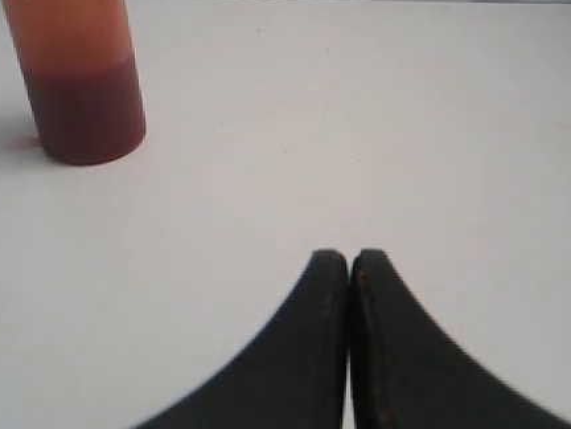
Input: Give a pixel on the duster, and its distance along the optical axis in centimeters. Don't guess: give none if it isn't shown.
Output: none
Input: Give the pixel coordinates of a bottle. Don't guess: give none if it isn't shown.
Output: (66, 31)
Input: Between the point at (504, 409) and the point at (475, 270), which is nearer the lens?
Output: point at (504, 409)
